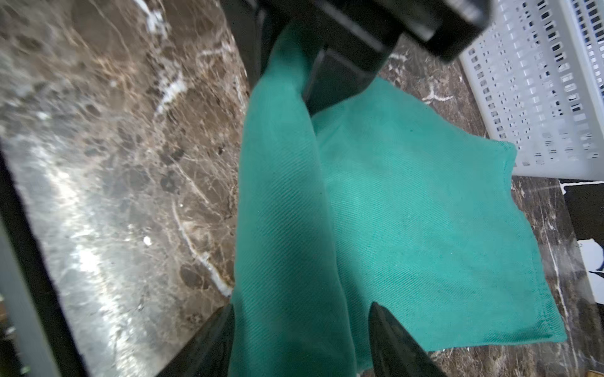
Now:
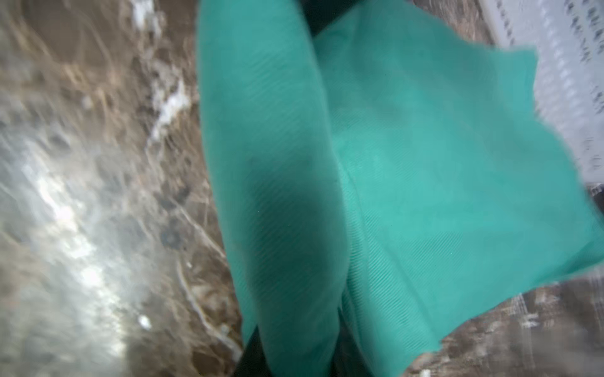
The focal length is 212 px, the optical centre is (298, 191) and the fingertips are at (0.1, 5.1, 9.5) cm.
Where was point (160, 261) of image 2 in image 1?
[160, 199]
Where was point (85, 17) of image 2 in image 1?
[114, 24]
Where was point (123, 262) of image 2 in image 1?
[133, 196]
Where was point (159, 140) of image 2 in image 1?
[162, 113]
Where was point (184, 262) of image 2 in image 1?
[177, 202]
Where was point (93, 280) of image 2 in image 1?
[112, 206]
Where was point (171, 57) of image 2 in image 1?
[174, 55]
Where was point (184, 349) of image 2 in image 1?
[175, 265]
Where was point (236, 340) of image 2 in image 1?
[214, 265]
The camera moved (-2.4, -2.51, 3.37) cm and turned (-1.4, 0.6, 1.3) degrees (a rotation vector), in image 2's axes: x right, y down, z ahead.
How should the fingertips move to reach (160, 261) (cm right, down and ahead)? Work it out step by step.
Same point in image 1: (160, 199)
Lens distortion: small
Corrected for the turn = (160, 199) rotated by (1.4, -0.6, -1.3) degrees = (157, 197)
Disparity in y = 197 - 261 = -64 px
Pixels from centre = 197 - 191 = 6 px
Depth = (focal length * move down - pixels from centre * move ahead) / disparity = (212 * (-2.51) - 6 * 3.37) / (-64) = (-532.12 - 20.22) / (-64) = -552.34 / (-64) = 8.6 cm
Right of the camera = (x - centre x) * depth / focal length = (160 - 298) * 8.6 / 212 = -5.6 cm
Down from the camera = (y - centre y) * depth / focal length = (261 - 191) * 8.6 / 212 = 2.8 cm
From the fingertips = (right, down, depth) - fingertips = (-5.6, 2.8, 8.6) - (0.1, 5.1, 9.5) = (-5.7, -2.3, -0.9) cm
Would closing now pinch that exact spot? no
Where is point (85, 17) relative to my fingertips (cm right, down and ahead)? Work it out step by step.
Same point in image 1: (114, 24)
Lens distortion: small
Corrected for the turn = (114, 24) rotated by (1.4, -0.6, -1.3) degrees = (102, 18)
Disparity in x = 102 - 85 = 17 px
Pixels from centre = 102 - 298 = -196 px
Depth = (focal length * move right - pixels from centre * move ahead) / disparity = (212 * (-2.4) - (-196) * 3.37) / 17 = (-508.8 - (-660.52)) / 17 = 151.72 / 17 = 8.9 cm
Right of the camera: about -9.0 cm
Down from the camera: about -6.9 cm
From the fingertips = (right, down, depth) - fingertips = (-9.0, -6.9, 8.9) - (0.1, 5.1, 9.5) = (-9.1, -12.0, -0.6) cm
Would closing now pinch that exact spot? no
